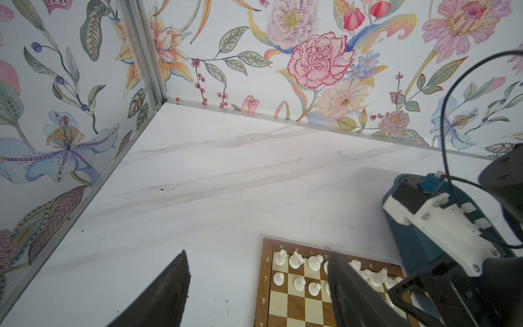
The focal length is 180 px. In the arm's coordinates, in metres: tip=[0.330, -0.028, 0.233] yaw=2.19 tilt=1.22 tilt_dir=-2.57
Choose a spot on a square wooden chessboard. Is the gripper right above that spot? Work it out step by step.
Square wooden chessboard: at (286, 307)
Going straight down, the gripper lands at: (236, 313)
Gap right in the image ≈ 0.069 m
Gap up in the image ≈ 0.005 m
Image right, in the arm's axes = (cos(yaw), sin(yaw)) = (cos(2.19), sin(2.19)) = (-0.580, 0.814)
Image up, in the arm's axes = (-sin(yaw), cos(yaw)) = (-0.814, -0.580)
Move = gap right * image right + gap up * image up = 0.069 * (-0.580, 0.814) + 0.005 * (-0.814, -0.580) = (-0.044, 0.053) m
Target = tip + move = (0.330, -0.028) + (-0.044, 0.053) = (0.286, 0.025) m
Length of the move = sqrt((-0.044)^2 + 0.053^2) = 0.069 m
Lined up (within 0.02 m)? 0.069 >= 0.02, so no
